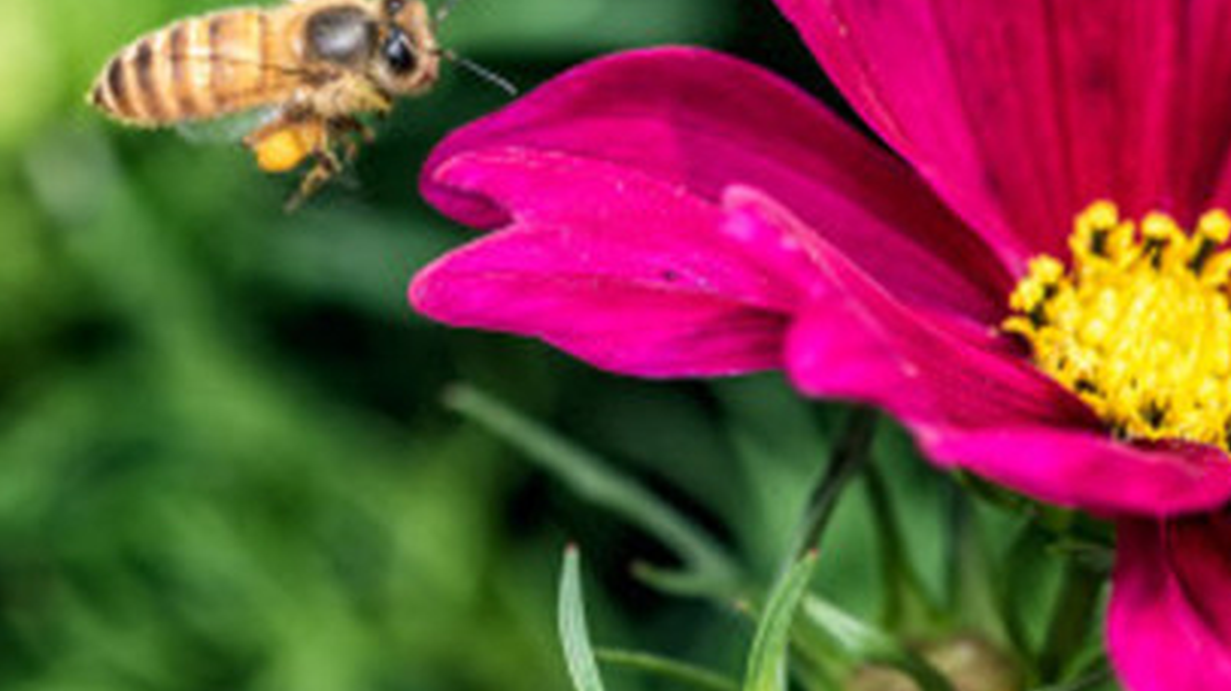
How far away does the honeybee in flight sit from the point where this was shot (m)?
It's 0.169m away.
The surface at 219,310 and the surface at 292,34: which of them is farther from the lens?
I think the surface at 219,310.
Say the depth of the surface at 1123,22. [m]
It's roughly 0.137m from the lens.
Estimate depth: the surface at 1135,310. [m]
It's 0.141m away.
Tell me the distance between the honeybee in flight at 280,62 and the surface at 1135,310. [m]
About 0.040m, straight-line.
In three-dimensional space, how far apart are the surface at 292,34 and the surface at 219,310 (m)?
Best guess: 0.057m.
